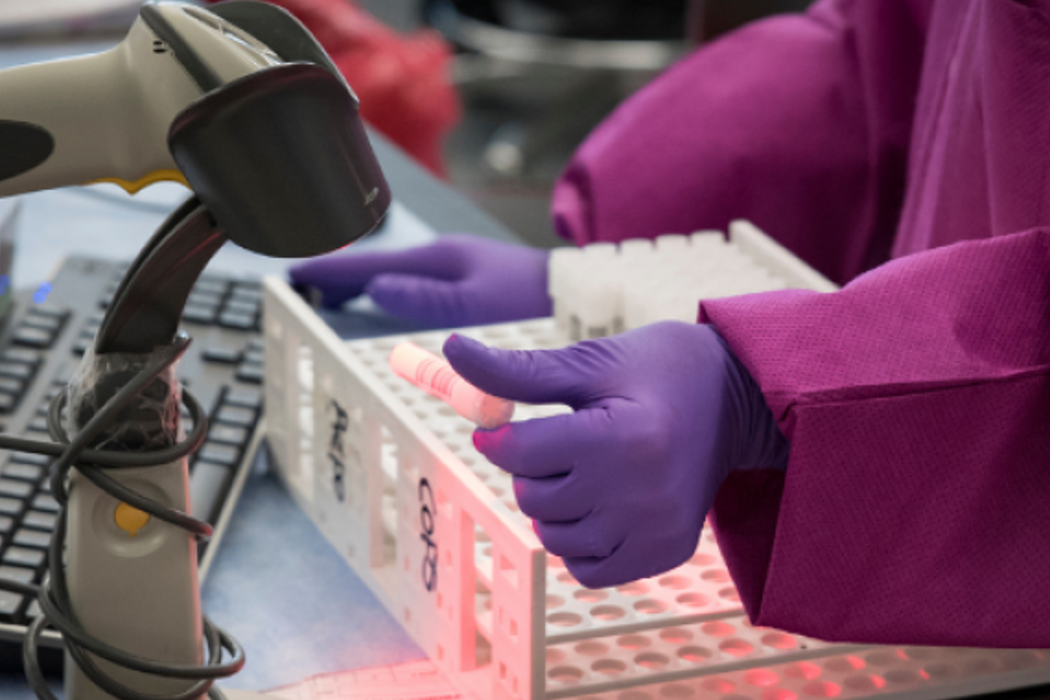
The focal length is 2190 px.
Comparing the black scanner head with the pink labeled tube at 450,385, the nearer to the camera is the black scanner head.
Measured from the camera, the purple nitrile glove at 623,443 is 82 cm away.
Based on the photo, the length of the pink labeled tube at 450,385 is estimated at 5 cm.
